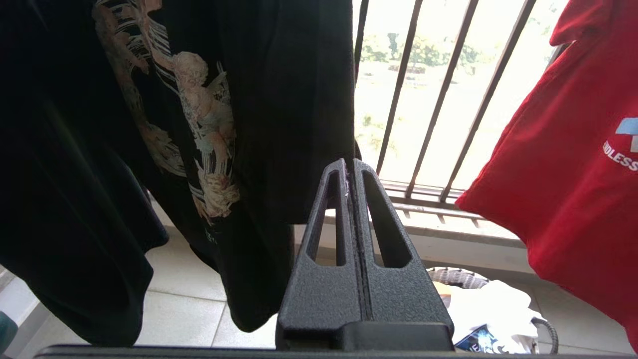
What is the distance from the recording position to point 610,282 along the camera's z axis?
0.475 m

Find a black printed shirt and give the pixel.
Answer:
(200,114)

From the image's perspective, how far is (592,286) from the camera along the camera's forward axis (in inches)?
19.43
